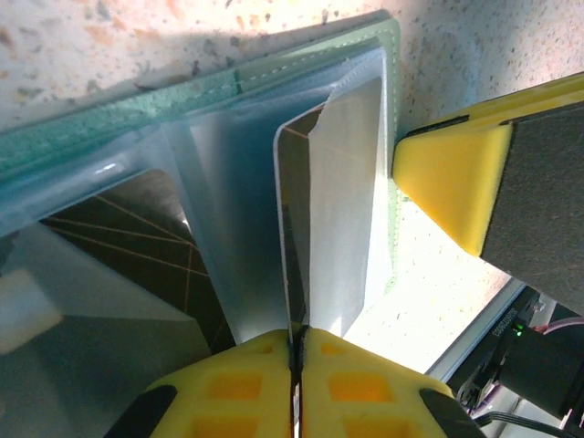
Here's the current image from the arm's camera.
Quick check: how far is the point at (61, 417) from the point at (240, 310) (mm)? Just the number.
42

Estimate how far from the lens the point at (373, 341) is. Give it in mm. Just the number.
166

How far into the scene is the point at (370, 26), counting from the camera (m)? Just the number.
0.097

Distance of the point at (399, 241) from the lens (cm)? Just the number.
15.0

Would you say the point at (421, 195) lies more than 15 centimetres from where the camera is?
nope

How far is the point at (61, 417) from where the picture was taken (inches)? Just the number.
2.6

